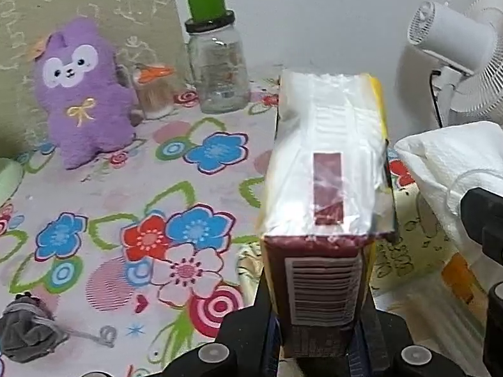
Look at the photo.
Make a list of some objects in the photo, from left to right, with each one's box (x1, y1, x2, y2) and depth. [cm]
- purple plush toy: [33, 17, 135, 169]; 48.1 cm
- small orange-lidded jar: [134, 65, 175, 119]; 55.7 cm
- clear glass jar: [185, 11, 250, 113]; 52.8 cm

